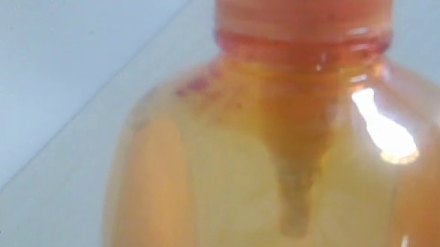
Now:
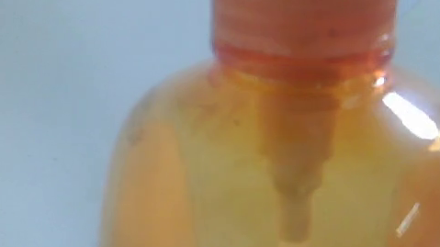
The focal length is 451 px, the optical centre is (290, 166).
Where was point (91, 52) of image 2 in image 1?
out of view
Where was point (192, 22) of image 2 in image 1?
out of view
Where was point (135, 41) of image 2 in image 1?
out of view
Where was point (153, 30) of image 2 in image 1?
out of view
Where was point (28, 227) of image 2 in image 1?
out of view
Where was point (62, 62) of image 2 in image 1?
out of view
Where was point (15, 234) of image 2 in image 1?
out of view
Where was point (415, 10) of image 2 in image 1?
out of view
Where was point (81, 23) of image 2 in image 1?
out of view
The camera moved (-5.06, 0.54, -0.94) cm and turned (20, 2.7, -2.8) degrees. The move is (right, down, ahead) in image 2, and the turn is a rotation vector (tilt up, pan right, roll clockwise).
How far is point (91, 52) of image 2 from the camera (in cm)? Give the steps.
In image 1: out of view, so can't triangulate
Depth ≈ 37.7 cm
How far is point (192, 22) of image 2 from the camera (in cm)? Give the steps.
In image 1: out of view, so can't triangulate
Depth ≈ 43.4 cm
